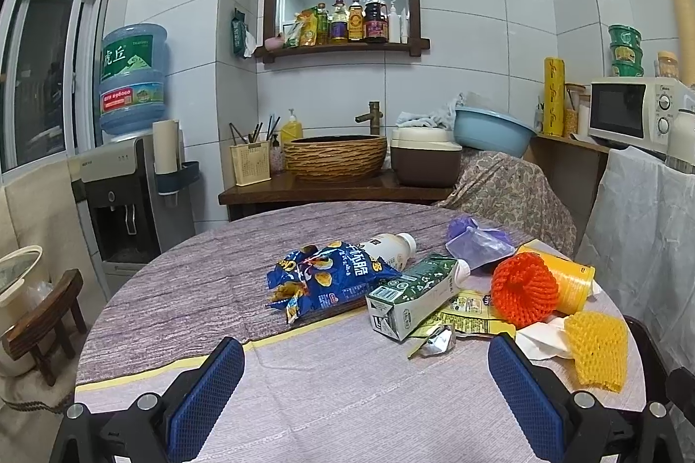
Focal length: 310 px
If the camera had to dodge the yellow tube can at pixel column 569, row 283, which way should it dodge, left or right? Left
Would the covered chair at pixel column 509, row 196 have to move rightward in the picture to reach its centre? No
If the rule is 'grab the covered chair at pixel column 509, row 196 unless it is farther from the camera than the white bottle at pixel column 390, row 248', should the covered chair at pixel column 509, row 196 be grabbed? No
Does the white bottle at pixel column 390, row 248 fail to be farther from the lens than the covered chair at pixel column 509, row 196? Yes
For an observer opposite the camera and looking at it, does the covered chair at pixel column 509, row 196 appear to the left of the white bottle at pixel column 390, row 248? Yes
